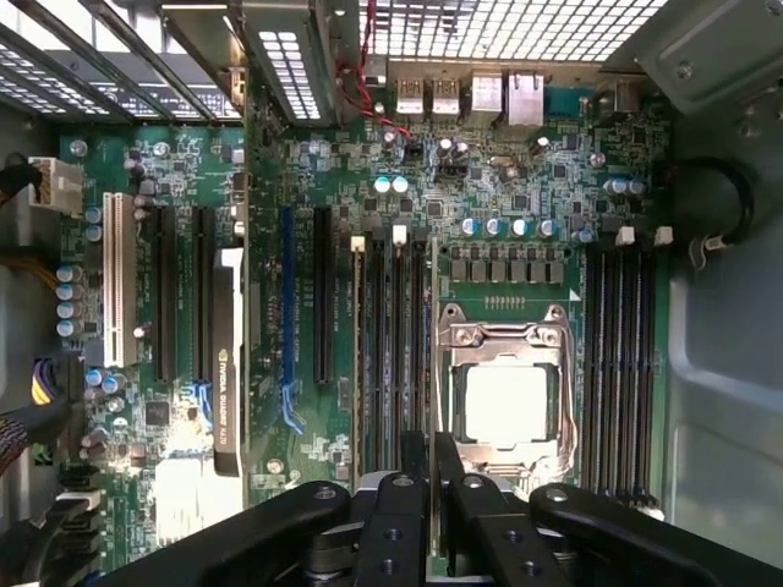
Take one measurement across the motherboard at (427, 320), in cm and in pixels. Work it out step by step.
True size ~ 31.3 cm
Opposite edges: (76, 351), (665, 300)
Size in the image = sqrt((665 - 76)**2 + (351 - 300)**2) = 591 px
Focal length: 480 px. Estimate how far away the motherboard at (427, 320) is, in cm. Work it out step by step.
Depth = focal length * true size / size in the image = 480 * 31.3 / 591 = 25.4 cm
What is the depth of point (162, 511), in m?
0.247
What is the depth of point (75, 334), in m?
0.245
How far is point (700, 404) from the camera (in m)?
0.239
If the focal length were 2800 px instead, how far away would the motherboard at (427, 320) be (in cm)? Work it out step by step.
Depth = focal length * true size / size in the image = 2800 * 31.3 / 591 = 148.3 cm
